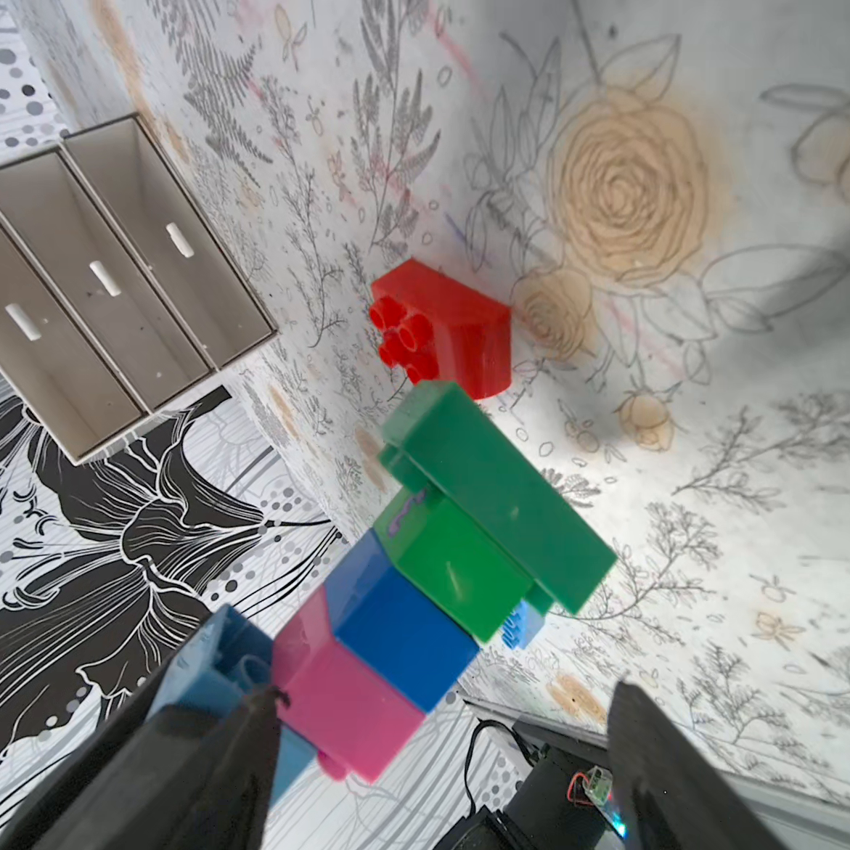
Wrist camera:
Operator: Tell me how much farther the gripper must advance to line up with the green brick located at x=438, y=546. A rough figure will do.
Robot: To be level with the green brick located at x=438, y=546, the gripper must still advance 0.03 meters.
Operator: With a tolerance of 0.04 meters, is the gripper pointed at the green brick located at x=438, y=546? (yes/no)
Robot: Yes
